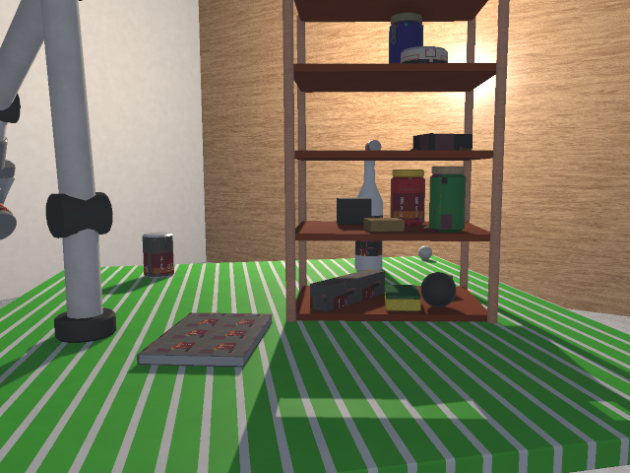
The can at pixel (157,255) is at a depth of one hundred thirty-five centimetres.
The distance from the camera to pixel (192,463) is fifty centimetres.
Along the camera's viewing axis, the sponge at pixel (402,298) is ninety-seven centimetres out.
